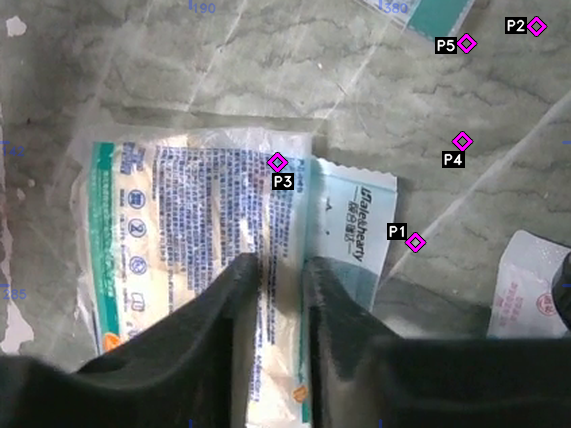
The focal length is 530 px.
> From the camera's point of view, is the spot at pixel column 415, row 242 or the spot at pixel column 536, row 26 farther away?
spot at pixel column 415, row 242
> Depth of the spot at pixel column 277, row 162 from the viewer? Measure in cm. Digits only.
14.2
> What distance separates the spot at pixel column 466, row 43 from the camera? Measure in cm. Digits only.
11.6
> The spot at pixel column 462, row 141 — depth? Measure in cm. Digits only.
12.4
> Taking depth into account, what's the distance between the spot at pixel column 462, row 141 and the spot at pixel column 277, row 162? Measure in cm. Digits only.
4.8
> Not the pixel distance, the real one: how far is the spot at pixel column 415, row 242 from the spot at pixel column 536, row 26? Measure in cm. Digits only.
5.9
